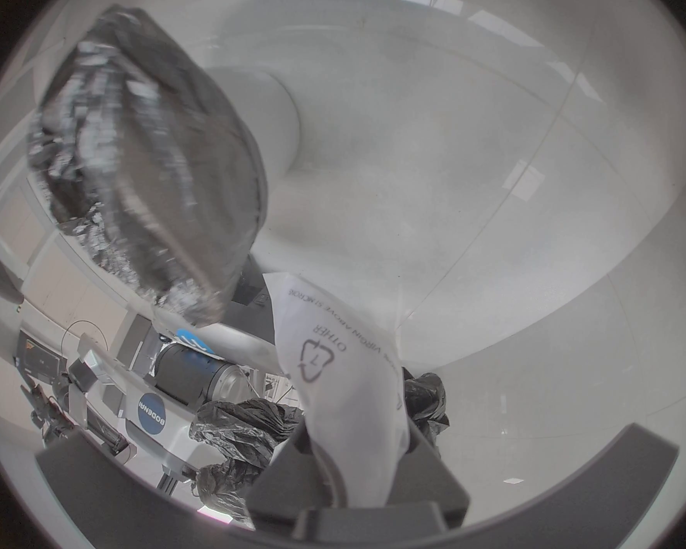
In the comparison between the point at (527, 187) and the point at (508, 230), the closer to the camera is the point at (527, 187).
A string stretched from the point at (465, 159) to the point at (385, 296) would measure 15.7 inches.
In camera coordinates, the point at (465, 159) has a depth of 9.0 inches.
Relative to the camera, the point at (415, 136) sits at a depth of 8.7 inches.
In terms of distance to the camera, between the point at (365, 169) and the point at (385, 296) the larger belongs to the point at (385, 296).
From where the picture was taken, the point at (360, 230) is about 14.8 inches away.
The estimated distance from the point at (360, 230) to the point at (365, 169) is 4.8 inches.
